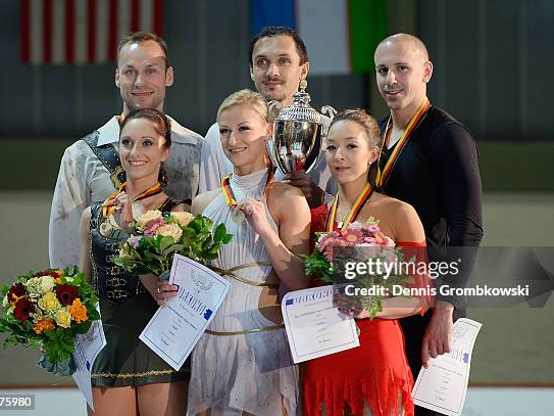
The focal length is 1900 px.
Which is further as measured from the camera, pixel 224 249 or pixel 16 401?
pixel 16 401

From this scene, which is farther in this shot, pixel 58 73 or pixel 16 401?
pixel 58 73

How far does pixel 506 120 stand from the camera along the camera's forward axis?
17844 millimetres

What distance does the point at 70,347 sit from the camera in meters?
6.57

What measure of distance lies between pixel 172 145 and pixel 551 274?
164cm

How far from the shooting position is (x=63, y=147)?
1737cm

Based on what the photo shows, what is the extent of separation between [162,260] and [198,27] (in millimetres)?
11699

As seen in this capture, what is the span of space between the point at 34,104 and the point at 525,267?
10.7 m

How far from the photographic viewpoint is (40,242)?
1675cm

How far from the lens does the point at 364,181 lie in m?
6.51

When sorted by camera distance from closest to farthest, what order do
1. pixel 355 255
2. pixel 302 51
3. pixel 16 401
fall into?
pixel 355 255
pixel 302 51
pixel 16 401

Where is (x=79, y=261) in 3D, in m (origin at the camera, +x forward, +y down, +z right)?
(7.74, 0.22, -0.81)

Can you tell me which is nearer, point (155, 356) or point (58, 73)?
point (155, 356)

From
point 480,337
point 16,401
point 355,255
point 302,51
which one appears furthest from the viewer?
point 480,337

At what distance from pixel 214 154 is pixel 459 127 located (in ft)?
3.48

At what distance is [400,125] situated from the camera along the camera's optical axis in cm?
729

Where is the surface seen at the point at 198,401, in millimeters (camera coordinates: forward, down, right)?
(6359, 646, -263)

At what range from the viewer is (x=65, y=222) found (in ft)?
25.8

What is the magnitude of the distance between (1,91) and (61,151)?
949 millimetres

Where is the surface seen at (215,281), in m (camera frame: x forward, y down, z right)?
(6.18, 0.24, -0.20)

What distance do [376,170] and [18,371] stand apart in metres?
7.62

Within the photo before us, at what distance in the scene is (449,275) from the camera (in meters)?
6.78

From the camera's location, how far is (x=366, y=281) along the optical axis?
5914 mm
